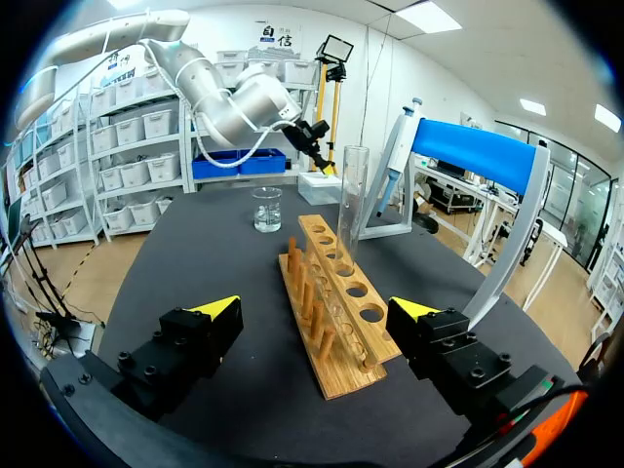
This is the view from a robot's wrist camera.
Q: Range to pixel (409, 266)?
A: approx. 35.7 centimetres
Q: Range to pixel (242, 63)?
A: approx. 130.3 centimetres
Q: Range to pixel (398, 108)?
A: approx. 247.4 centimetres
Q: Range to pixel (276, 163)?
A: approx. 172.8 centimetres
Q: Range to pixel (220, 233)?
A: approx. 41.3 centimetres
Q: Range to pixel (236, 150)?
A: approx. 202.7 centimetres
